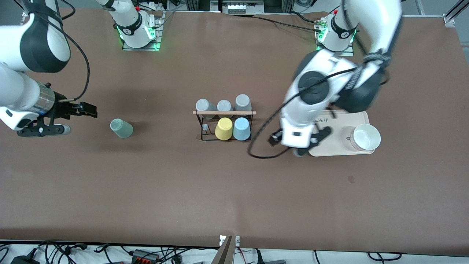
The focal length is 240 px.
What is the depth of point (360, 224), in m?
0.988
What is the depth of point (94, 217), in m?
0.998
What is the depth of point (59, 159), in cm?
108.0
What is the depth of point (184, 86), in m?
1.197
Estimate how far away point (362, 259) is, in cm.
95.0
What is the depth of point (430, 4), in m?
2.430
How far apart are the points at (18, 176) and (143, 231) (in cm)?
62.3
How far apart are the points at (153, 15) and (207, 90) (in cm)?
56.6
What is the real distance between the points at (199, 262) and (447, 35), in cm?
170.7
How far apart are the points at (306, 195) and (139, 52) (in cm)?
109.1
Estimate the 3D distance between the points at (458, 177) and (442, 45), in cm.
71.5
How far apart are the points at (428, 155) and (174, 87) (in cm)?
122.9
